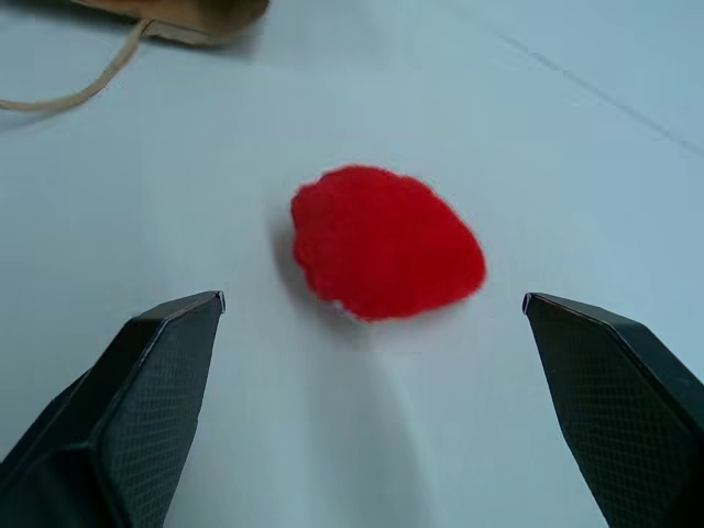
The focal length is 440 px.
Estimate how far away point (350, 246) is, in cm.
14.4
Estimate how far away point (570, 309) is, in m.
0.083
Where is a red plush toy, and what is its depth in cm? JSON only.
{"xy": [382, 248], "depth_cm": 14.5}
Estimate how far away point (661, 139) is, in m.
0.299
